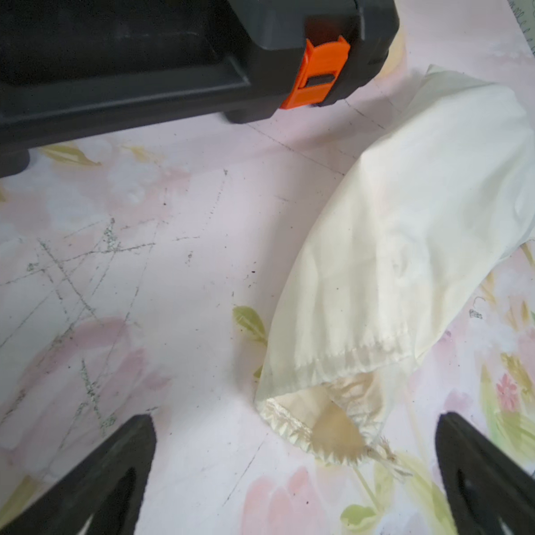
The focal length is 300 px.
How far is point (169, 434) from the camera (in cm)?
16.3
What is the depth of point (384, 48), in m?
0.212
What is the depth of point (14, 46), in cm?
13.9
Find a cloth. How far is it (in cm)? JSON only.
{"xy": [432, 208], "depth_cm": 20.4}
